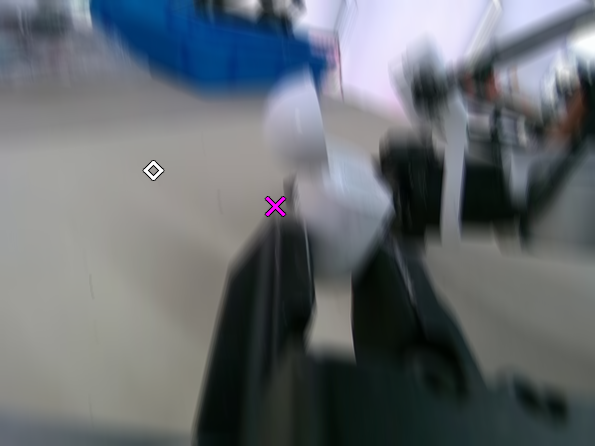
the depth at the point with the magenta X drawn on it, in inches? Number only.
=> 9.4
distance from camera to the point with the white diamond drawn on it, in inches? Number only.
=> 9.9
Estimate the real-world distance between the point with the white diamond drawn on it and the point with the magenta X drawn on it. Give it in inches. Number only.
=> 3.5
